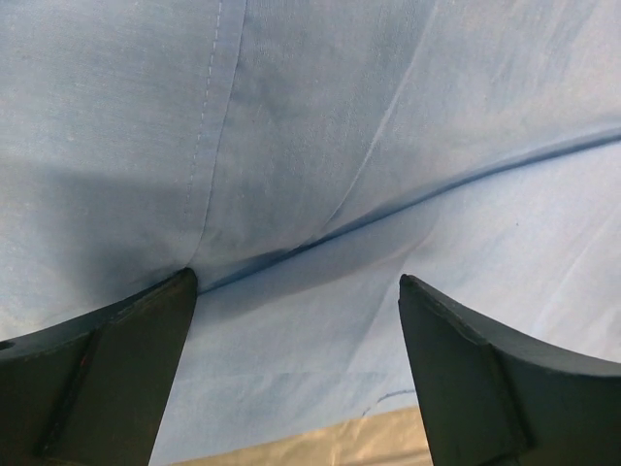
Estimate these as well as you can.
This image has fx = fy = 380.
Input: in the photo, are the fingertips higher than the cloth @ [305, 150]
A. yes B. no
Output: B.
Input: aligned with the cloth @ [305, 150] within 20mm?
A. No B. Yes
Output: A.
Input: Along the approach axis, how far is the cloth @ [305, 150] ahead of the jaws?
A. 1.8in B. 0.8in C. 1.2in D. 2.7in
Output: C.
